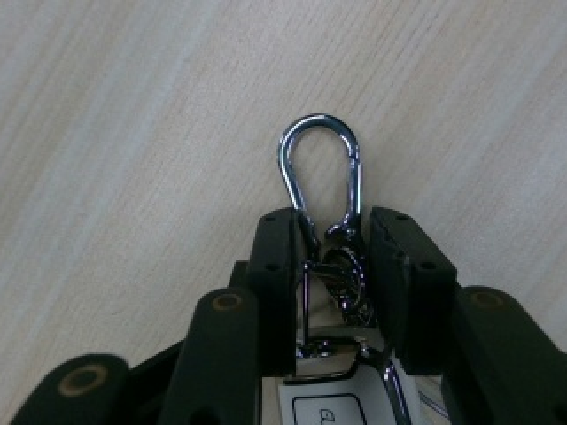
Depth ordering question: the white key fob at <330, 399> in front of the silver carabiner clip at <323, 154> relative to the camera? Yes
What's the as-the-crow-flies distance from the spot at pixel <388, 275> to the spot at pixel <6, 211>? 11.1 centimeters
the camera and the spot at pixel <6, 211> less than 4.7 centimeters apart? No
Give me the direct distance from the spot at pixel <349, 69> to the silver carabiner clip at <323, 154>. 2.4 centimeters
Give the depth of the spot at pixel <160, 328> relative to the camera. 11.9 centimeters
